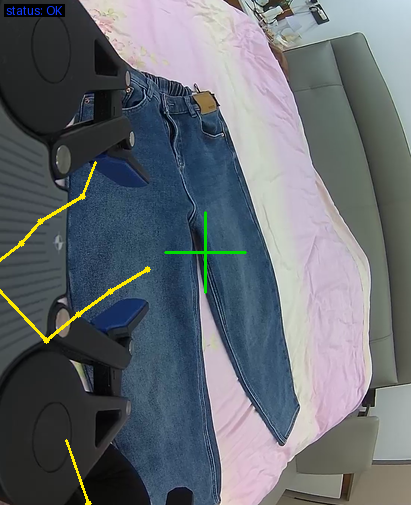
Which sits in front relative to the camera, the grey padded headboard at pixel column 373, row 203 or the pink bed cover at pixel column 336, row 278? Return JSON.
{"value": "pink bed cover"}

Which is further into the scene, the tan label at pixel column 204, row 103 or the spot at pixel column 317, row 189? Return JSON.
{"value": "spot at pixel column 317, row 189"}

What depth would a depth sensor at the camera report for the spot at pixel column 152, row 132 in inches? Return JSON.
{"value_in": 18.3}

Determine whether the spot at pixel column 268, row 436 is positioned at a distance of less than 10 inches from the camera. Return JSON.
{"value": false}

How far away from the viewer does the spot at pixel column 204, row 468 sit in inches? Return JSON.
{"value_in": 18.2}

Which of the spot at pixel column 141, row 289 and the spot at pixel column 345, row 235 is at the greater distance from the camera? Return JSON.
{"value": "spot at pixel column 345, row 235"}

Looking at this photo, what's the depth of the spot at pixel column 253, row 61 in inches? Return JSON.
{"value_in": 31.6}

